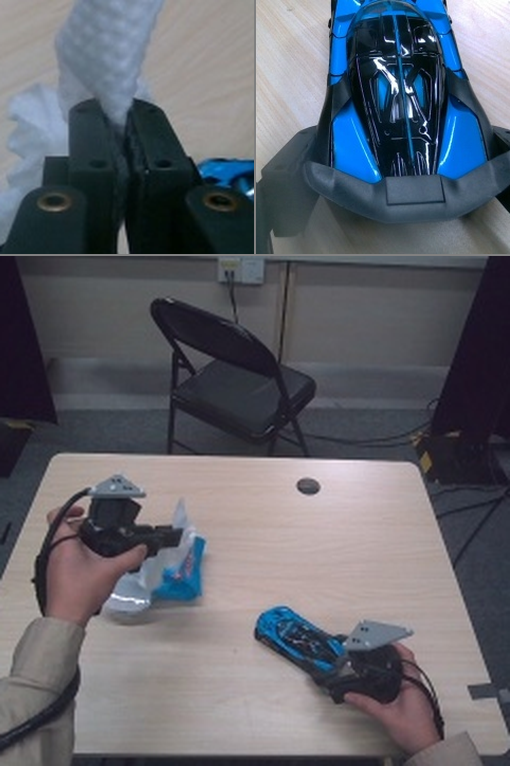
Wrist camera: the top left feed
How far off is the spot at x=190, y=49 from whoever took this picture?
433 millimetres
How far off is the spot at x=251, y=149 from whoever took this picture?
381 millimetres
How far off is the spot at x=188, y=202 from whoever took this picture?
73 millimetres
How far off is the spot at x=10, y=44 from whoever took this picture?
373 millimetres
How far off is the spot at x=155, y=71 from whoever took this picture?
402 millimetres
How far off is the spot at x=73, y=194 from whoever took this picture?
70 millimetres
